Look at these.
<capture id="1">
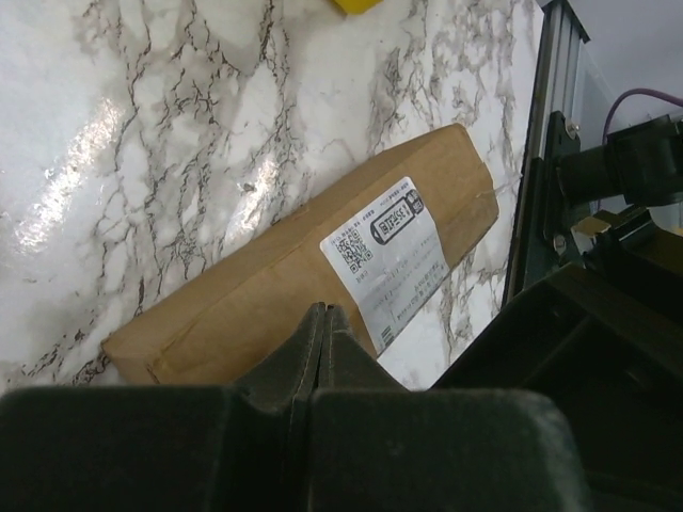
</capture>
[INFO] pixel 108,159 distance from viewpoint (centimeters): 20.4
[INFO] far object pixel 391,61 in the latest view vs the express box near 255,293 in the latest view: pixel 391,61 in the latest view
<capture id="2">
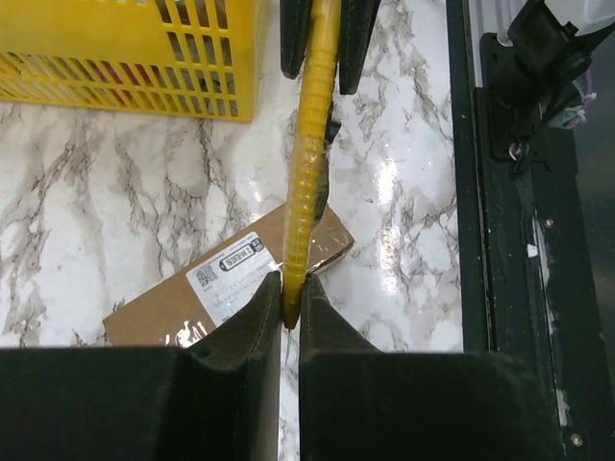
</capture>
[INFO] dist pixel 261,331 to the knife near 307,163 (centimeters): 5.2
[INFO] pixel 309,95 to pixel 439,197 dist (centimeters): 39.3
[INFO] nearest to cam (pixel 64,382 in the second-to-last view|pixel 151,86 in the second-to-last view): pixel 64,382 in the second-to-last view
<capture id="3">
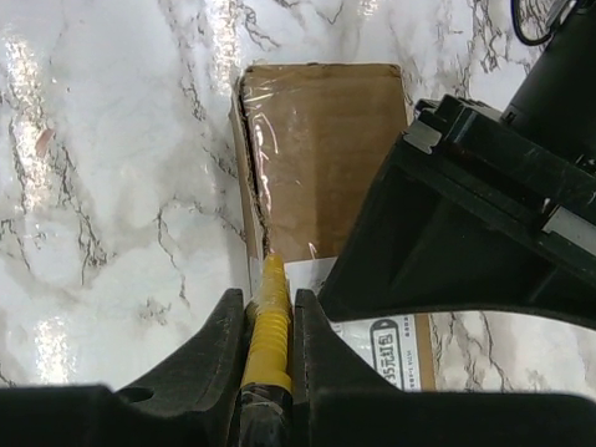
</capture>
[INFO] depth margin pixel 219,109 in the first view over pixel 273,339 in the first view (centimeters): 8.6
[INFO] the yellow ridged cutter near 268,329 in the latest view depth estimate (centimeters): 11.3
